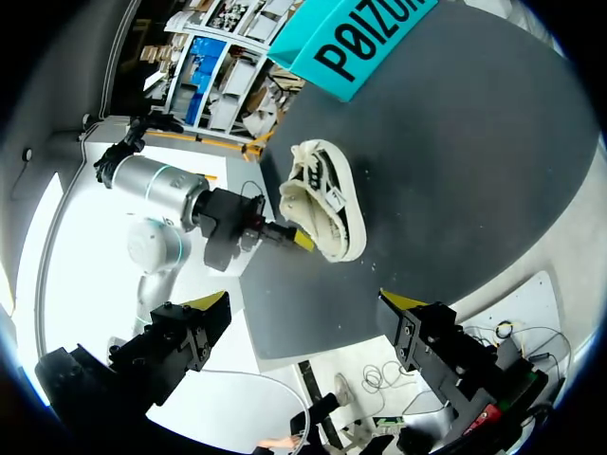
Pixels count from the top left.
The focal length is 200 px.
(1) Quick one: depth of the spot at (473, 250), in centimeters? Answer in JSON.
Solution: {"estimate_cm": 18.0}
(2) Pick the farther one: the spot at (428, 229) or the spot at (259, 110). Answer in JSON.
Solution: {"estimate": "spot at (259, 110)"}
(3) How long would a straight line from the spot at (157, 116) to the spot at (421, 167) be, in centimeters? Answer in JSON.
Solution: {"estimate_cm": 235.1}
